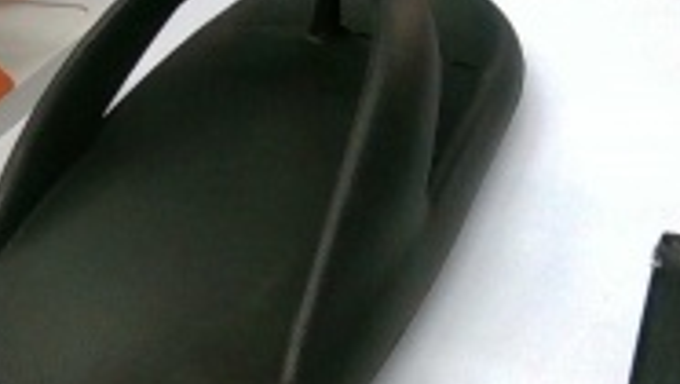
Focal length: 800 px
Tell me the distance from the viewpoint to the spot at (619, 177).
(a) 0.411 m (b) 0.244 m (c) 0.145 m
b
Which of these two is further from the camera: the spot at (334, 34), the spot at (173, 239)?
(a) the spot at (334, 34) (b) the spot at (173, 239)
a
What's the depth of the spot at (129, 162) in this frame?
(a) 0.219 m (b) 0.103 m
a
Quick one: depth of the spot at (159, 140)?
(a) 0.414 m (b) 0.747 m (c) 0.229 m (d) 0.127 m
c
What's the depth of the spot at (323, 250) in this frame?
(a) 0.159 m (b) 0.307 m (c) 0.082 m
a
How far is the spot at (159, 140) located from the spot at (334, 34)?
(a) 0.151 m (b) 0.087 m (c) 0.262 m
b
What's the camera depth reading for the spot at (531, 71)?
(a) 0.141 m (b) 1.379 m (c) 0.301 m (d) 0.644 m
c
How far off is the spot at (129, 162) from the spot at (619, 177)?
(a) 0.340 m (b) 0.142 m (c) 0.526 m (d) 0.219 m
b
